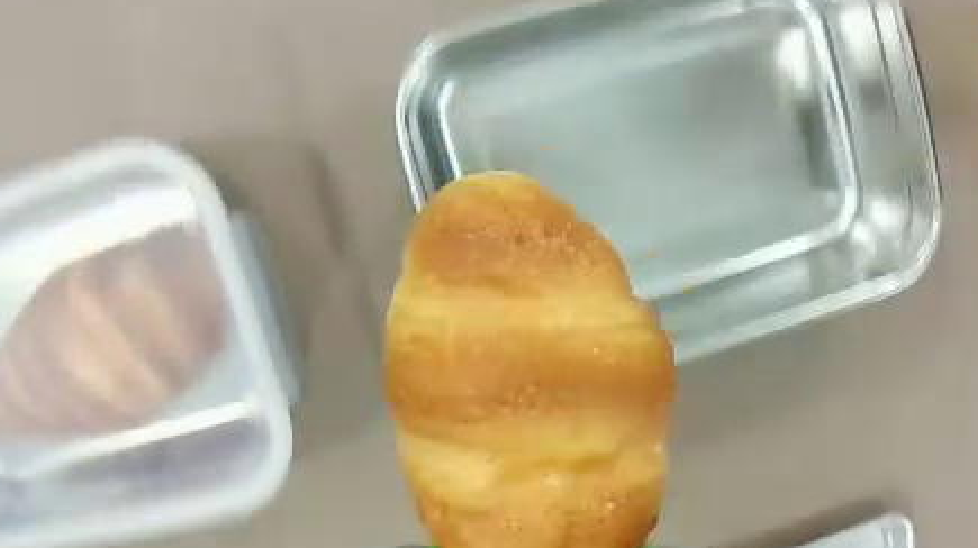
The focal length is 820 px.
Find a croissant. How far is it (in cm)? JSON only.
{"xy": [529, 396], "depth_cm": 10.2}
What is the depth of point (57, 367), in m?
0.271
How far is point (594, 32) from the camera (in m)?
0.298
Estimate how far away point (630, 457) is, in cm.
10.4
